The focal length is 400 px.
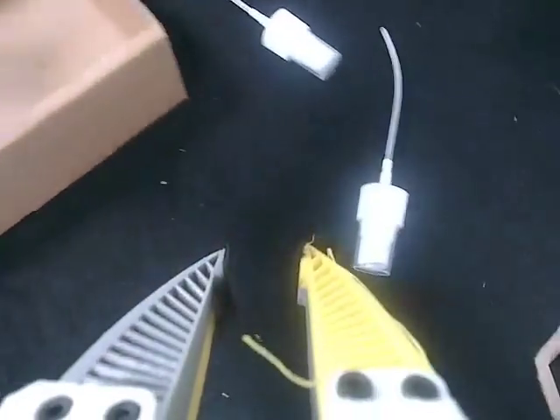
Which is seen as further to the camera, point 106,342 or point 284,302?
point 284,302

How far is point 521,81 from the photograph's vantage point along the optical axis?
0.232 m

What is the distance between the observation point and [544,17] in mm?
246

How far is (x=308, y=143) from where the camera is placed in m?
0.226

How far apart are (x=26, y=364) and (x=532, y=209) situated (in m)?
0.265

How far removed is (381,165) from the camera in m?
0.219

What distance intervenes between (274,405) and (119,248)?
11.0 centimetres

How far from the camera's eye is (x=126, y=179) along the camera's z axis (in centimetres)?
22.4

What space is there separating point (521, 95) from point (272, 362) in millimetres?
202

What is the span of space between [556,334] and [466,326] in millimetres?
42

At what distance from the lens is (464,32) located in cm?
24.6

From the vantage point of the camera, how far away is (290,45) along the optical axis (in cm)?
23.3

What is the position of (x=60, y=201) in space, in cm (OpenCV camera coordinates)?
(-11.5, -0.2, 22.1)

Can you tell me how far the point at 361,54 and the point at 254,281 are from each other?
15.2cm

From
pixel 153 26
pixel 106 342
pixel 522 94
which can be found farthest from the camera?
pixel 522 94

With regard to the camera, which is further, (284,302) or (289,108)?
(289,108)

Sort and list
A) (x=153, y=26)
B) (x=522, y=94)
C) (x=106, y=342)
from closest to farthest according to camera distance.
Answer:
(x=106, y=342), (x=153, y=26), (x=522, y=94)

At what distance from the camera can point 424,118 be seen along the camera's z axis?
8.95 inches

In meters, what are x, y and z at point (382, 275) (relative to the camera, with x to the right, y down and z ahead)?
(0.057, 0.035, 0.199)

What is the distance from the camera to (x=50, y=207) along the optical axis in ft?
0.722

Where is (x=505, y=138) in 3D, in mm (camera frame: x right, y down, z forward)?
(130, -37, 221)

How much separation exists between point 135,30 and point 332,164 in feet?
0.430

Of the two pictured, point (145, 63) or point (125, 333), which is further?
point (145, 63)
